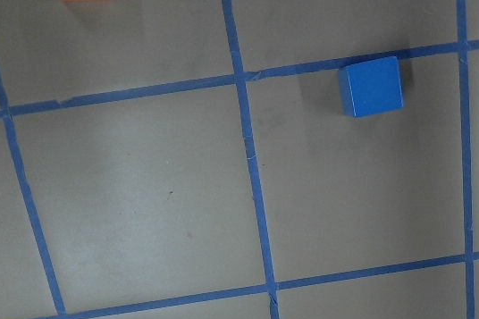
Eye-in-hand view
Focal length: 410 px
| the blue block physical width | 5.9 cm. |
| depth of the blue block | 39.9 cm. |
